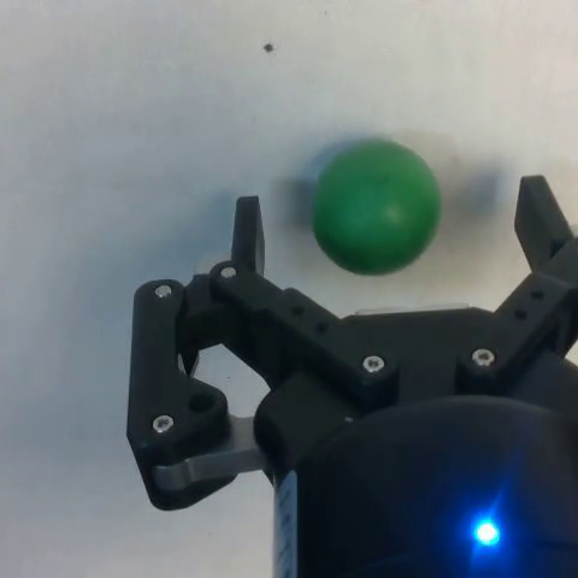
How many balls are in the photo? There is one ball in the photo.
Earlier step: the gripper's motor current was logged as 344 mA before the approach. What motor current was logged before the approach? The logged motor current was 344 mA.
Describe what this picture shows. A black robotic gripper with open fingers is positioned near a green ball on a pale, whitish surface.
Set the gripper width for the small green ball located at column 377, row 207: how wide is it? 1.7 inches
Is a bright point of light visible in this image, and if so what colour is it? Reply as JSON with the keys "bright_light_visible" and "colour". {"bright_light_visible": true, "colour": "blue"}
